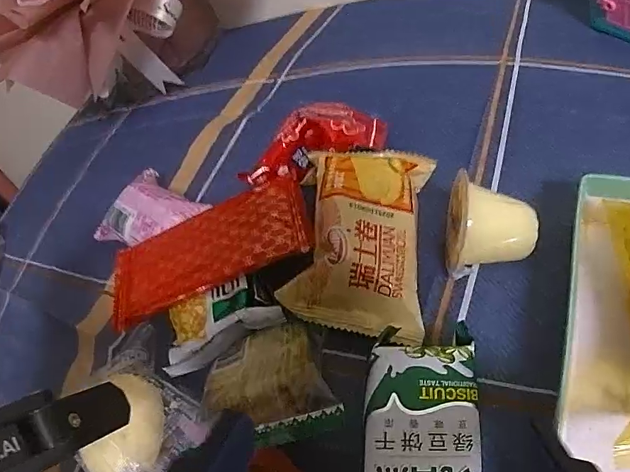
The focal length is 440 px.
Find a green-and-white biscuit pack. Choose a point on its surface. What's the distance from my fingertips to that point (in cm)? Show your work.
Where the fingertips would meet: at (381, 418), depth ≈ 12.9 cm
Green-and-white biscuit pack: at (425, 431), depth ≈ 14.5 cm
Forward = object depth − fingertip depth = 14.5 − 12.9 = 1.6 cm
Right of the fingertips ≈ 1.5 cm
Down from the fingertips ≈ 0.9 cm
Distance = √(forward² + right² + down²) = √(1.6² + 1.5² + 0.9²) = 2.4 cm
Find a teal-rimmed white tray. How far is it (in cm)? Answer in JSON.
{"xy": [574, 296], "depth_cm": 15.0}
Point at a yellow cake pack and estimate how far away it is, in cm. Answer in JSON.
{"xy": [372, 246], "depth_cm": 18.4}
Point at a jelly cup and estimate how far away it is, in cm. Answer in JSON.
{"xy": [492, 232], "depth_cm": 17.8}
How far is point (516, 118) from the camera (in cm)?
23.8
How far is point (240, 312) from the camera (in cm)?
19.4
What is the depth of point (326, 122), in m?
0.22
